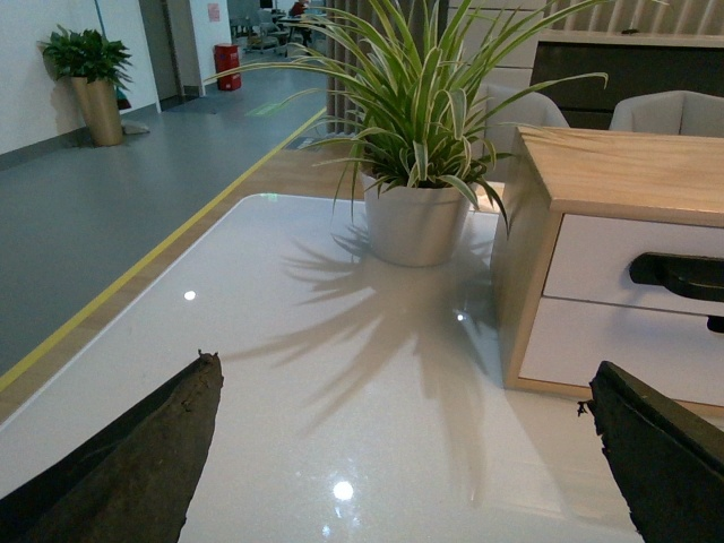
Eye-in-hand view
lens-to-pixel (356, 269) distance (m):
0.681
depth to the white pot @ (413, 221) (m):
0.630
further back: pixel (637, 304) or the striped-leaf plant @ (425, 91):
striped-leaf plant @ (425, 91)
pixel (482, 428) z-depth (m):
0.424
